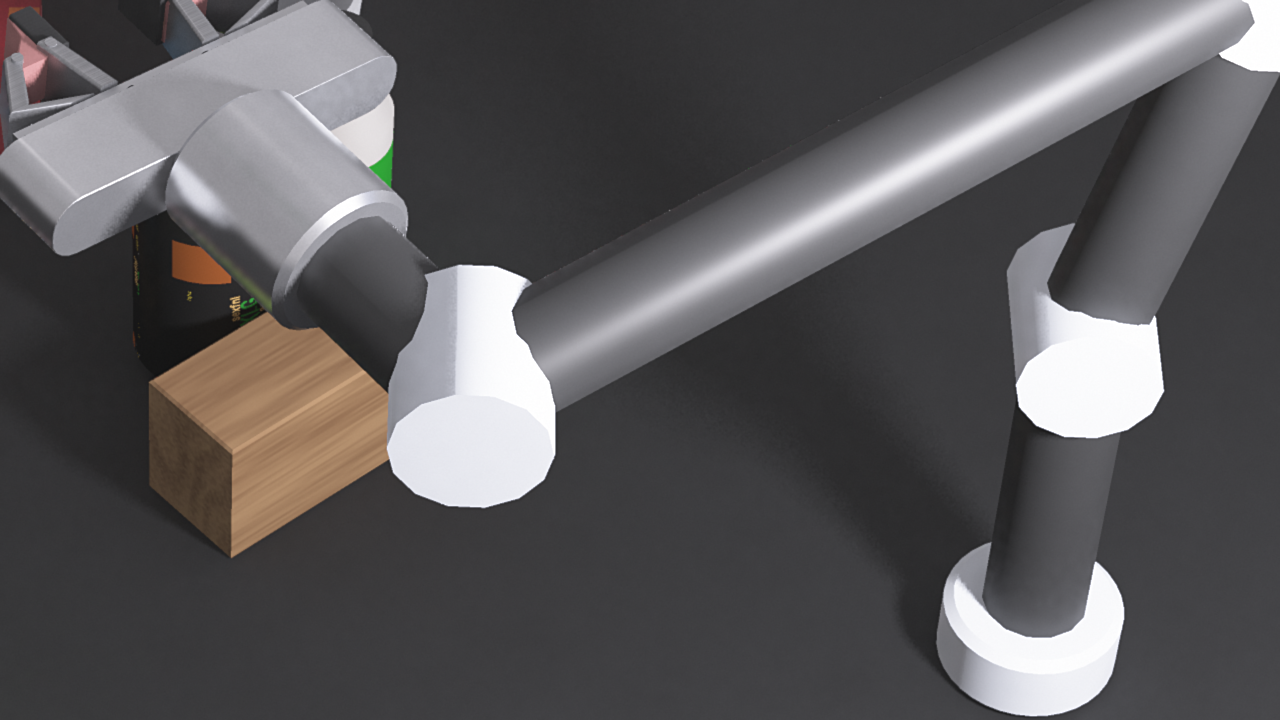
Out of the surface at column 311, row 490 and the surface at column 323, row 91, which is closer in? Tell me briefly. That's the surface at column 323, row 91.
Out of the surface at column 360, row 374 and the surface at column 92, row 209, which is closer in? Tell me briefly. That's the surface at column 92, row 209.
Out of the surface at column 1206, row 380 and the surface at column 1109, row 243, which is closer in? Tell me briefly. That's the surface at column 1109, row 243.
Depth estimate for the block seen at column 262, row 430, please. Tell me briefly. Maybe 6.9 feet.
Can you estimate how far the surface at column 1206, row 380 is from the block seen at column 262, row 430? Tell me briefly. The distance is about 1.4 feet.
Find the real distance, not the image one, between the surface at column 311, row 490 and the surface at column 156, row 343. Tell me briefly. My estimate is 0.3 feet.
